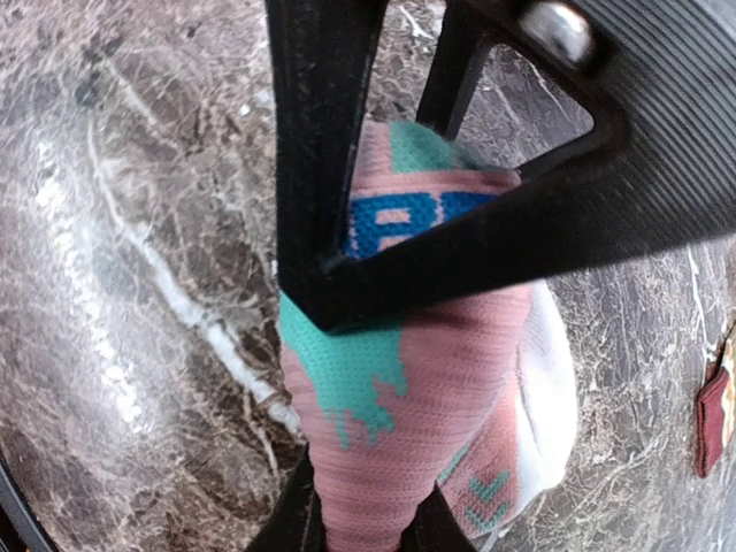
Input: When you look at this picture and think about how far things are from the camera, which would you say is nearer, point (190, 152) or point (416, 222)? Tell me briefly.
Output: The closer one is point (416, 222).
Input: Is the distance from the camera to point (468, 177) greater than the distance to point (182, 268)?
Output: no
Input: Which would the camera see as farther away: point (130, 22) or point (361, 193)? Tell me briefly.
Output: Point (130, 22) lies farther out.
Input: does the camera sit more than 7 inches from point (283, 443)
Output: no
